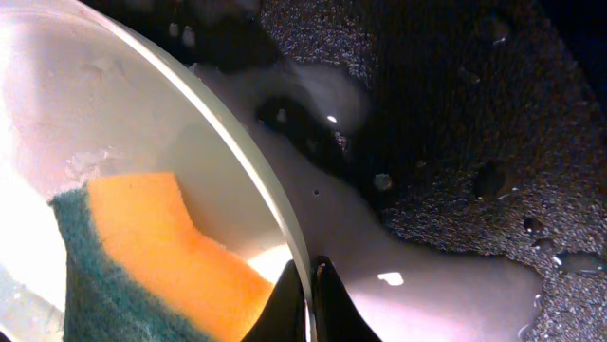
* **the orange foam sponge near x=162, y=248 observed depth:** 12.1 cm
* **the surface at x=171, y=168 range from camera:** 11.4 cm
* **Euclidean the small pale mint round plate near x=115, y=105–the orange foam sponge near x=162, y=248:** 5.7 cm
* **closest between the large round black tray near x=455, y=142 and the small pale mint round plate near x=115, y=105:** the large round black tray
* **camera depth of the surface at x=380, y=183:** 8.3 cm
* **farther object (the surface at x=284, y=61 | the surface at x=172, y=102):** the surface at x=172, y=102
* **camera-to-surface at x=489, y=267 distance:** 8.2 cm
